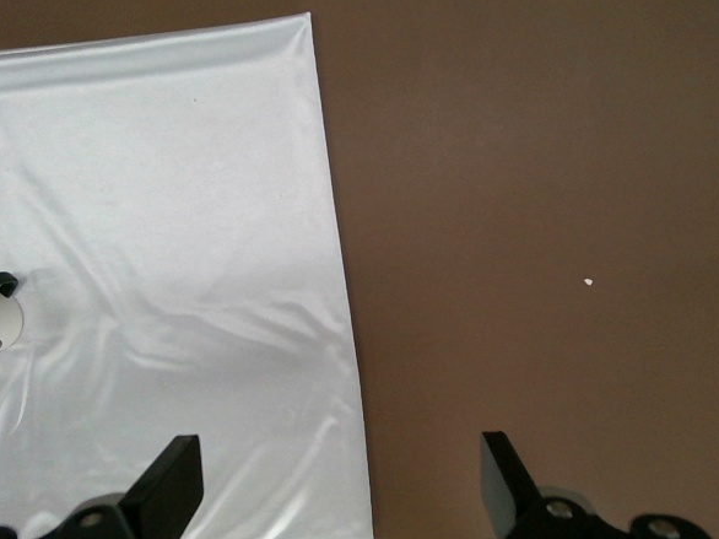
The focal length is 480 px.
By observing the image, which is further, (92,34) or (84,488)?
(84,488)

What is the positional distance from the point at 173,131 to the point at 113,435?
0.404 meters

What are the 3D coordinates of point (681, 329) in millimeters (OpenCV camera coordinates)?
(414, 77, 594)

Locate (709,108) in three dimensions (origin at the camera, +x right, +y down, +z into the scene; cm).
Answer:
(42.1, -19.3, 55.1)

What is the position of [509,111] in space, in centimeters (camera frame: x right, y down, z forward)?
(18.0, -19.0, 56.1)

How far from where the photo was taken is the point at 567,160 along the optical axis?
0.567 meters

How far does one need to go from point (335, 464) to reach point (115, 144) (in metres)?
0.491

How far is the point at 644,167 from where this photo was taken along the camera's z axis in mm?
565

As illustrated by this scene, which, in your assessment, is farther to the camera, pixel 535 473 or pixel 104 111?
pixel 535 473

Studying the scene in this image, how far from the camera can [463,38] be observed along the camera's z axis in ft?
1.803

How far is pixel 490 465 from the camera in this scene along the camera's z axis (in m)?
0.136

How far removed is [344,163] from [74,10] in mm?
362

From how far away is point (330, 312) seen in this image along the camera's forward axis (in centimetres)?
60.3

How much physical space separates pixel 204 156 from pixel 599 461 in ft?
2.120

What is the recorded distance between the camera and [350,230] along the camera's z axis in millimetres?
589

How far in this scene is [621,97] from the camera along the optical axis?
0.553 meters

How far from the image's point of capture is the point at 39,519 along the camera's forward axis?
0.659 m

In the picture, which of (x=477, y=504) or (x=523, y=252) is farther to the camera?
(x=477, y=504)

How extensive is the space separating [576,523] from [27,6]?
72.9 centimetres

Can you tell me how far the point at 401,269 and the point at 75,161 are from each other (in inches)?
16.59

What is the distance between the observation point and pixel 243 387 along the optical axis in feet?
2.038
